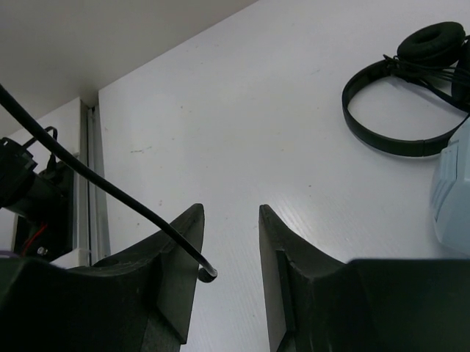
Quick one: is the headphones leftward of the tool tip? Return a boolean.
false
